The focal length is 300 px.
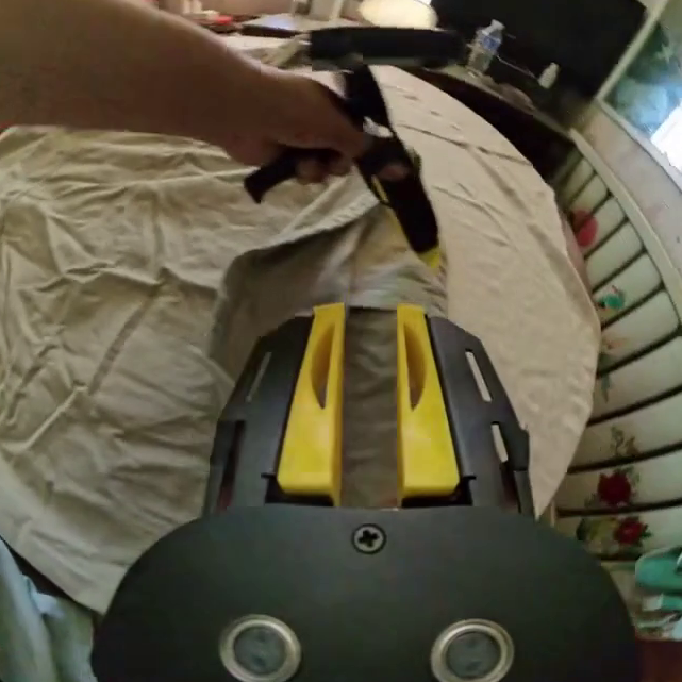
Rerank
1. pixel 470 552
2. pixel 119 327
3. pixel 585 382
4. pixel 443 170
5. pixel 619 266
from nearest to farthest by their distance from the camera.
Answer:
pixel 470 552
pixel 119 327
pixel 585 382
pixel 443 170
pixel 619 266

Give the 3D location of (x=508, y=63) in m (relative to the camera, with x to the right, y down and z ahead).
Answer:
(0.667, -1.117, 0.740)

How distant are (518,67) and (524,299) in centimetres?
123.7

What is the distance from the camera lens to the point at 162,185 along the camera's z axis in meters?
0.289

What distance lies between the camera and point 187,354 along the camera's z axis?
0.235m

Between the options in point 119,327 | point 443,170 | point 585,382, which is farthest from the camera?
point 443,170

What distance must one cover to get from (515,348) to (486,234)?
187 mm

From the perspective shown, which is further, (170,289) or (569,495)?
(569,495)

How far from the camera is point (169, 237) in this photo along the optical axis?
27.1 cm

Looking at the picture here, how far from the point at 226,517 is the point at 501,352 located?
1.073 ft

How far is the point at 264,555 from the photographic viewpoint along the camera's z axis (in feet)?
0.151

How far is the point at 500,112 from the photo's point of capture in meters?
0.779

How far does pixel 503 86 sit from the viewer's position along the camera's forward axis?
30.26 inches

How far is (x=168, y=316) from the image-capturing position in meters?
0.243

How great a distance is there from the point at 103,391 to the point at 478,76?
1.410 metres

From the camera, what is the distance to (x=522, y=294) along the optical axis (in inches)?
13.95

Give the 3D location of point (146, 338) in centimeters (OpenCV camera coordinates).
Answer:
(-17.1, 0.2, 23.1)

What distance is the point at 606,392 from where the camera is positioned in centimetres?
63.0

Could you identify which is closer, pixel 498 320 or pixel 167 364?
pixel 167 364

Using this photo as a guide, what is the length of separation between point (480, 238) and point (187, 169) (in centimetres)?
41.4

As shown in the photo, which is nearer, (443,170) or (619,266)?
(443,170)

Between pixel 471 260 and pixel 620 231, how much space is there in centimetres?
76.7

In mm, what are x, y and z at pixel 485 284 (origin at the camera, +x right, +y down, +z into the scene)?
(184, -70, 345)
